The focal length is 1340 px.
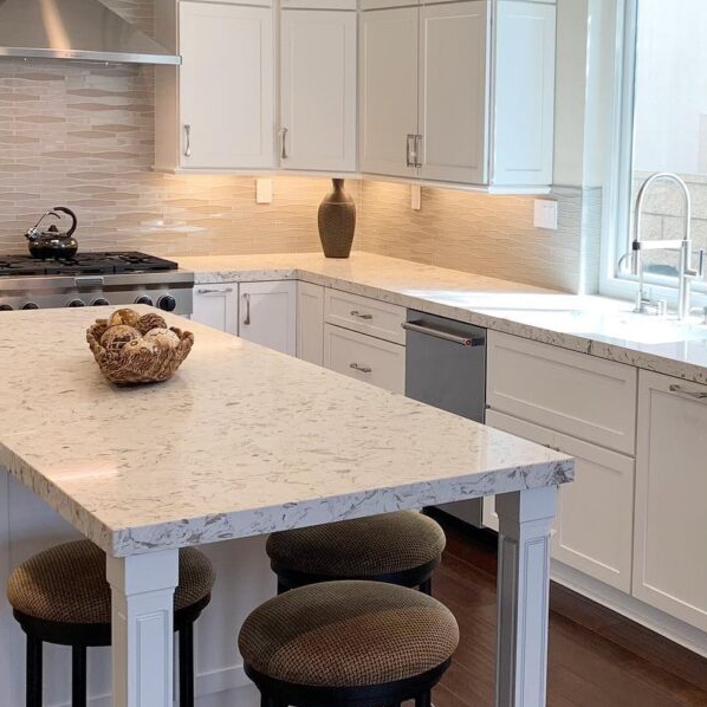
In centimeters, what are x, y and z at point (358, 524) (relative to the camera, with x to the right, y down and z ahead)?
(1, 38, 302)

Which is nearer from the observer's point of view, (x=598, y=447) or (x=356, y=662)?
(x=356, y=662)

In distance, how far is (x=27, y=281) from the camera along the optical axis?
5317 mm

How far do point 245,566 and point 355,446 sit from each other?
76 cm

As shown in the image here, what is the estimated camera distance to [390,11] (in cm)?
579

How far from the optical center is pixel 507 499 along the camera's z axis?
255 cm

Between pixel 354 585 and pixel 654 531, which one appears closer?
pixel 354 585

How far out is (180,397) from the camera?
3133mm

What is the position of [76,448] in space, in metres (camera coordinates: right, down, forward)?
(-0.54, 0.18, 2.63)

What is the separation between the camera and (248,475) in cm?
245

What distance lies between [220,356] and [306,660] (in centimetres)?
144

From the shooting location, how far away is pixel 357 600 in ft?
8.48

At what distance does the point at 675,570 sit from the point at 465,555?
1.07 metres

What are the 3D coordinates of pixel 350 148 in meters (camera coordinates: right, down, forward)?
(-0.01, -0.94, 6.12)

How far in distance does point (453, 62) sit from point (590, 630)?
7.90 ft

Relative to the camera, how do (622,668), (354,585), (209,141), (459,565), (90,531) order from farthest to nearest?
(209,141) > (459,565) > (622,668) > (354,585) > (90,531)

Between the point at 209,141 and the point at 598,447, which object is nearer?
the point at 598,447

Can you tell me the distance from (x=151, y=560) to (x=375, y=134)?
159 inches

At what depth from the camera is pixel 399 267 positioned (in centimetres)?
611

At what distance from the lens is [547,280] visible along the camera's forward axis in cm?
550

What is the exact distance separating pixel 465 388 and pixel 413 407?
75.0 inches

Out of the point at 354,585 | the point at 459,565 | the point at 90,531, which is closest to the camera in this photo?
the point at 90,531

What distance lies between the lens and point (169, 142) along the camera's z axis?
6.04 meters
